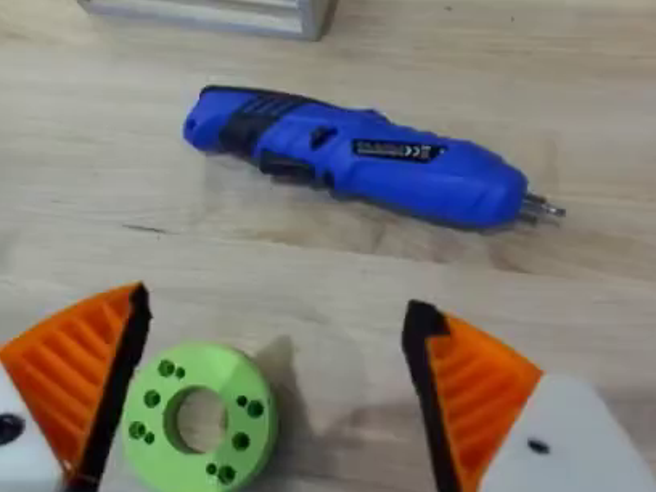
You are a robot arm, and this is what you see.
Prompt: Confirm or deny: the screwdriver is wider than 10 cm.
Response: Nope.

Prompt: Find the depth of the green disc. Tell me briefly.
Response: 34.4 cm or so.

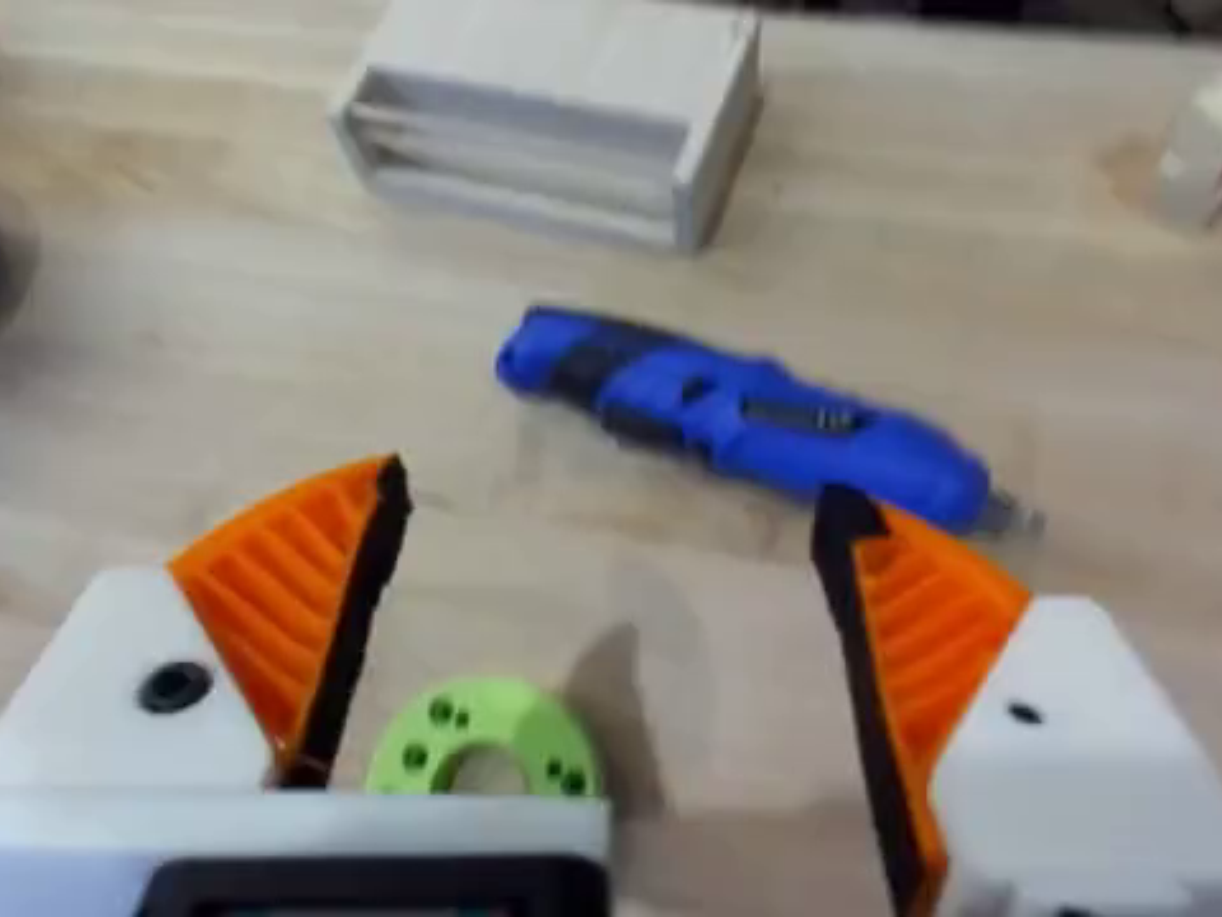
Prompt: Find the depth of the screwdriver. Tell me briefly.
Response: 35.9 cm or so.

